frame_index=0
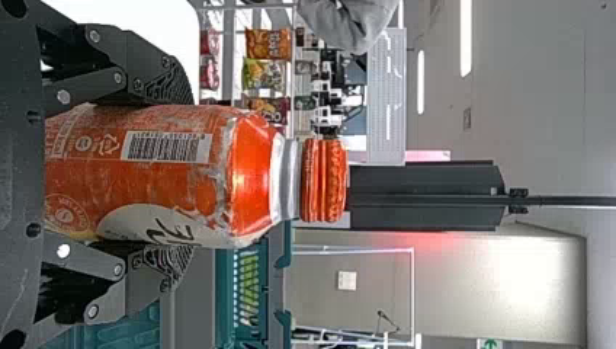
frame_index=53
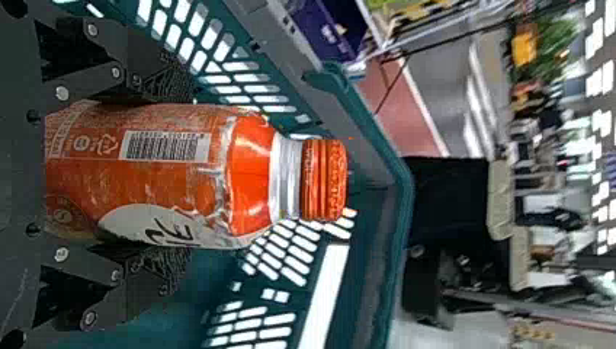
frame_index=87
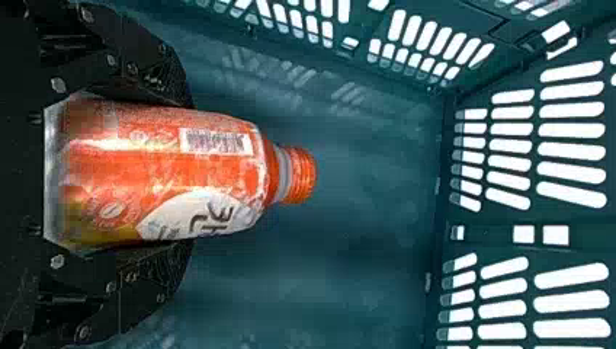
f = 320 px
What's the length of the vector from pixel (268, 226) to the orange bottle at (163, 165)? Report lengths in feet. 0.4 ft
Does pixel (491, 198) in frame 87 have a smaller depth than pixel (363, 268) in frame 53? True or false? true
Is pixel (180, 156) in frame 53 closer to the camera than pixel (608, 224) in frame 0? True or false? true
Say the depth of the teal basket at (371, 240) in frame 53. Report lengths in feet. 1.1 ft
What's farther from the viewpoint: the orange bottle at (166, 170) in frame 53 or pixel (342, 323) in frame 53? pixel (342, 323) in frame 53
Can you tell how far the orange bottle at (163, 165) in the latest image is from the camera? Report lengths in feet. 0.5 ft
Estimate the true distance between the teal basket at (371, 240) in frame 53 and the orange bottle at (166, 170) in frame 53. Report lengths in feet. 0.8 ft
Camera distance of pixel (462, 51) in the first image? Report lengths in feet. 13.4 ft
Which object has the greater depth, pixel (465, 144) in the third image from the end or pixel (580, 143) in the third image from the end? pixel (465, 144) in the third image from the end
